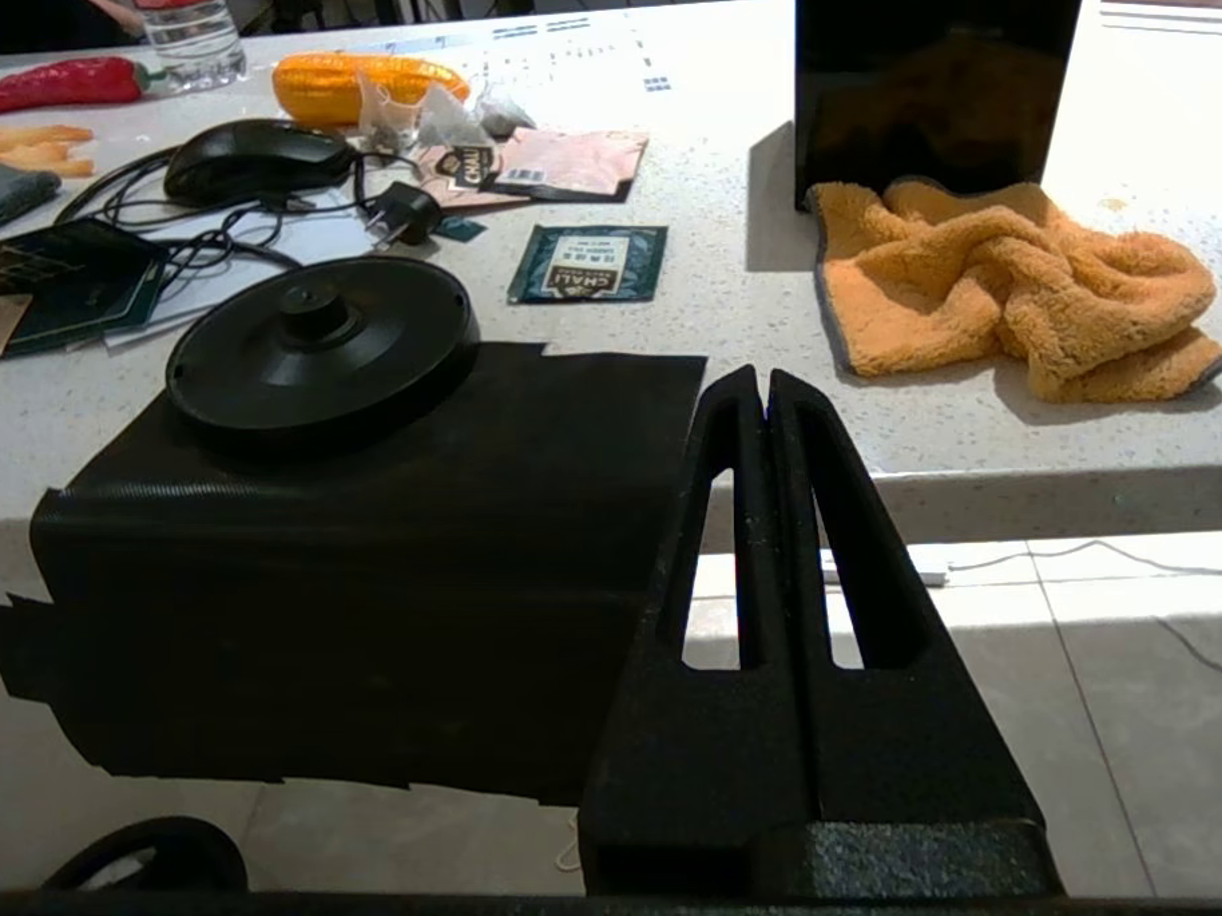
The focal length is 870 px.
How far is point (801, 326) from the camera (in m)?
0.405
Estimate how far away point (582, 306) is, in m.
0.430
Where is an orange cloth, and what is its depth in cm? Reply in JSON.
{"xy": [963, 278], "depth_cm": 38.0}
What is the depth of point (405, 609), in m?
0.360
